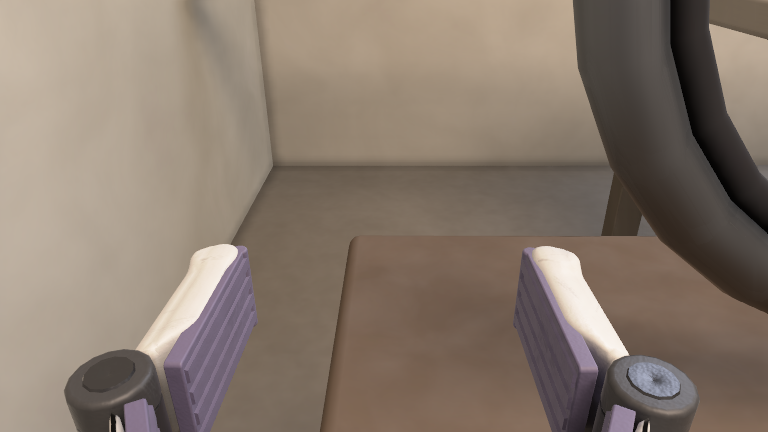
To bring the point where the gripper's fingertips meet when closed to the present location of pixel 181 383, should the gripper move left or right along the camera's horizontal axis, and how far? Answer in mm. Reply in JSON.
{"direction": "left", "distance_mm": 38}

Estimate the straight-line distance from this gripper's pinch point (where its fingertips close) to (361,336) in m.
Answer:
0.220

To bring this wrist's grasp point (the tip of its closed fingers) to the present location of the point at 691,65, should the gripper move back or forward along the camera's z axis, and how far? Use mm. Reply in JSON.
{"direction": "forward", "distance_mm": 45}

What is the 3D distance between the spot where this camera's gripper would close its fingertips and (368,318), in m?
0.234

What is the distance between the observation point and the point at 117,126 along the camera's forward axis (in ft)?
3.211

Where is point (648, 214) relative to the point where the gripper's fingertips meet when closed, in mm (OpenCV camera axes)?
(103, -23, 73)

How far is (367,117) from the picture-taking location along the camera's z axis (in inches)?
82.77

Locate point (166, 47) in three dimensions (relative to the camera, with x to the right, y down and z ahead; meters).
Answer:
(-0.483, -0.374, 1.186)

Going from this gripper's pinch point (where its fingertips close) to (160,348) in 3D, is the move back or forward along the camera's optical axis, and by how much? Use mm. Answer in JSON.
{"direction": "back", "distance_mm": 31}

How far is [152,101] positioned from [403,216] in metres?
0.904

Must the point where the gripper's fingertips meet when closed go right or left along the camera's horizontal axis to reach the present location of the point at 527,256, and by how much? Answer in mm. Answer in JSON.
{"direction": "right", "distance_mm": 36}

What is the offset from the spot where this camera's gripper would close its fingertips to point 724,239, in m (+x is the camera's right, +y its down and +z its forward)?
(0.128, -0.014, 0.067)

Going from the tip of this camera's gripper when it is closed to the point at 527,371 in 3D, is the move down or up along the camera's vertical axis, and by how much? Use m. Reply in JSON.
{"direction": "down", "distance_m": 0.070}

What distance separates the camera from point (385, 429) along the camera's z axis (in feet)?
0.923

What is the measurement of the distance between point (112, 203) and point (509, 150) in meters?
1.569

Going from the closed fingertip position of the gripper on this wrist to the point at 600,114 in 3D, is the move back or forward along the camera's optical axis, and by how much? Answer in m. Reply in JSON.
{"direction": "forward", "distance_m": 0.055}

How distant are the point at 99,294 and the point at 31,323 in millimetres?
172

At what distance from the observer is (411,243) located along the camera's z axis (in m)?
0.452

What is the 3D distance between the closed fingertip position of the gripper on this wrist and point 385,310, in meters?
0.241

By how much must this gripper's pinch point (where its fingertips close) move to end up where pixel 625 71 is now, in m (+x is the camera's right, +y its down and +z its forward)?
(0.079, -0.070, 0.040)
